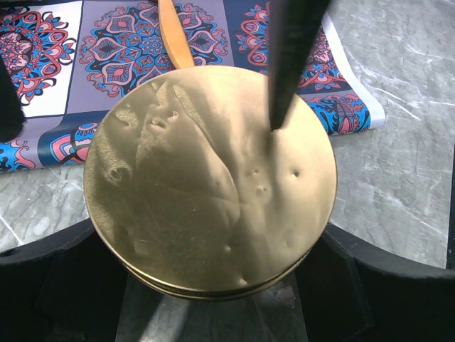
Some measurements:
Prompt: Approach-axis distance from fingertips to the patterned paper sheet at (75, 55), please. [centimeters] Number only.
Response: 11.2

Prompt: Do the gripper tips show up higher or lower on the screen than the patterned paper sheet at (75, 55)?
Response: Lower.

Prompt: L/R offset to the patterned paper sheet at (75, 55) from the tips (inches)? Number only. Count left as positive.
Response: 4.2

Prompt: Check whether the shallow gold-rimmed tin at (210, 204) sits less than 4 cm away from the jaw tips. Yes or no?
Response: No.

